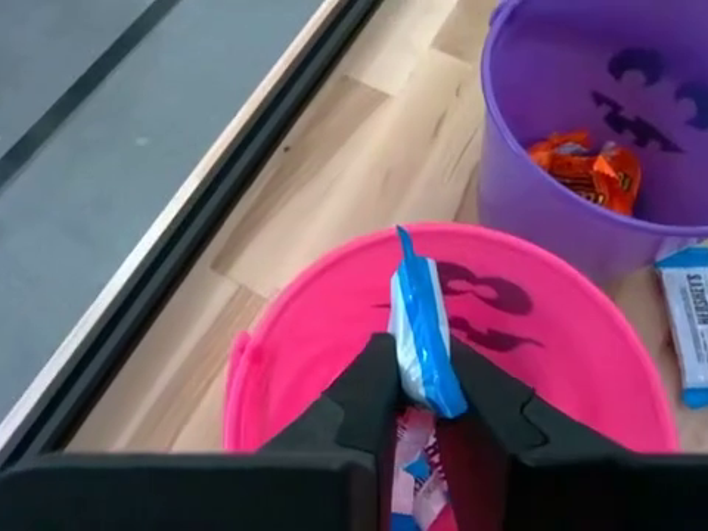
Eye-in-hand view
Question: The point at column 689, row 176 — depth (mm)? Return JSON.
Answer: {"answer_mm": 261}

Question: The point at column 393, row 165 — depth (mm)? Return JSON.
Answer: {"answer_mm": 323}

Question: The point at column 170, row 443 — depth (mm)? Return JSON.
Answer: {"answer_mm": 267}

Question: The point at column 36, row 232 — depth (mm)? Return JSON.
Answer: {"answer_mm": 1287}

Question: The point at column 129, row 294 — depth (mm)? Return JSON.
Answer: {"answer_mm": 286}

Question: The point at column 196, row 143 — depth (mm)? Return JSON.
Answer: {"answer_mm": 1350}

